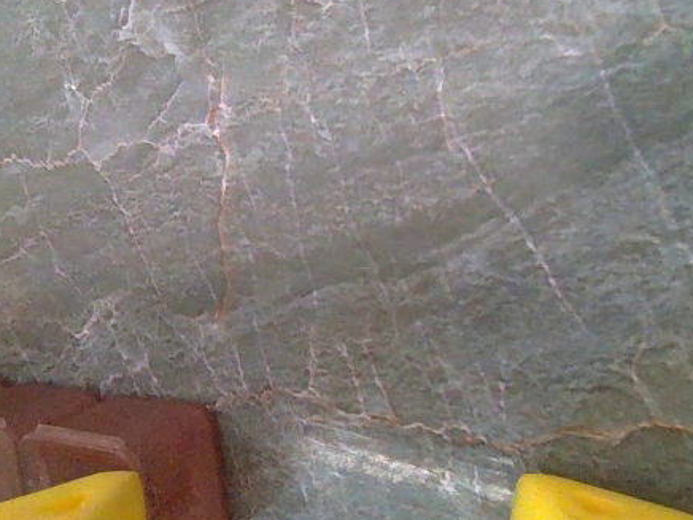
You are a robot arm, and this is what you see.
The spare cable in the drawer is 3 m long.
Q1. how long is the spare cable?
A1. 3 m

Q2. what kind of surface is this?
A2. Grey-green veined stone

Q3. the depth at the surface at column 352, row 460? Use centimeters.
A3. 10.5 cm

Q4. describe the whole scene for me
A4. A grey-green stone surface with pale and rust-coloured veins fills most of the view. A dark reddish-brown object is partly in frame at the lower left. Two yellow gripper fingertips show at the bottom edge, one on each side.

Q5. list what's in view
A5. A dark reddish-brown object at the lower left, two yellow gripper fingertips, and a veined grey-green stone surface.

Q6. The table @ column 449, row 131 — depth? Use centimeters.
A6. 8.8 cm

